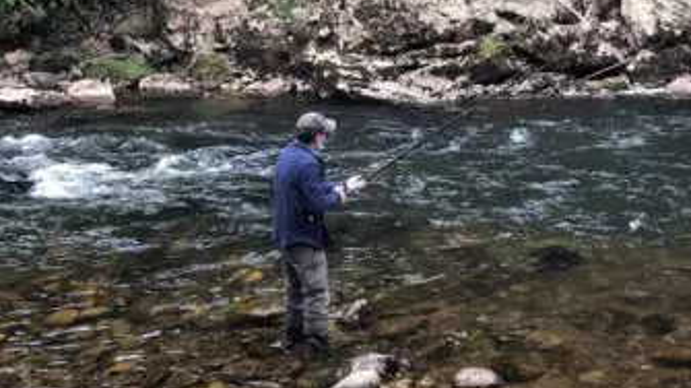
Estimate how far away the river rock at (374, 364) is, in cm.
713.7
